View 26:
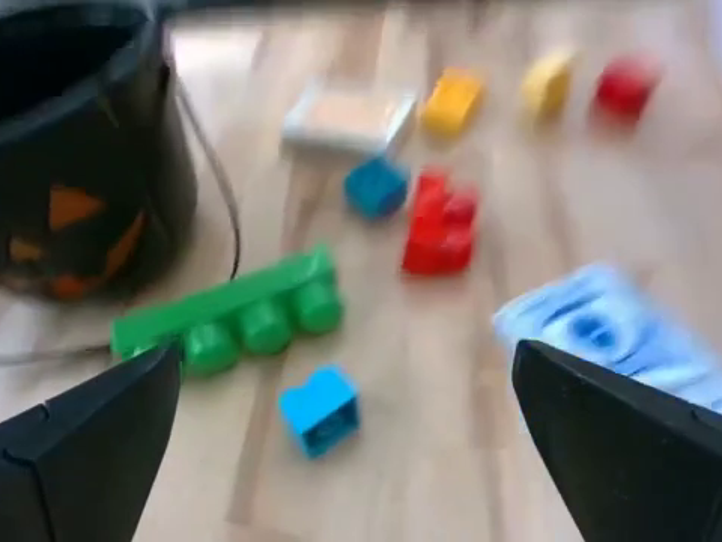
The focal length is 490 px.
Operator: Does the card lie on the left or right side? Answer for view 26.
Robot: right
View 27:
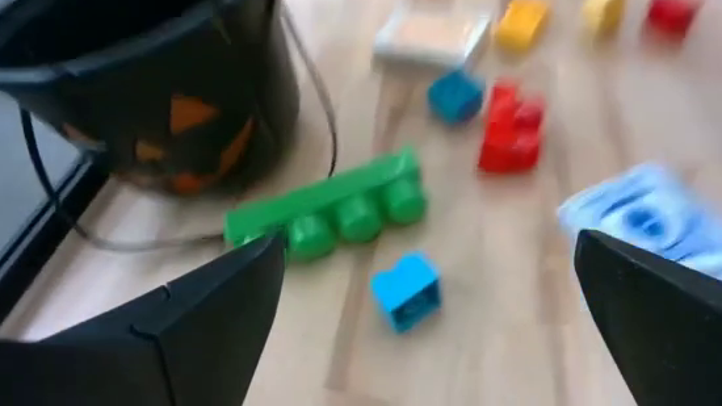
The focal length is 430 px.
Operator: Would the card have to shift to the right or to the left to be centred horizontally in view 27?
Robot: left
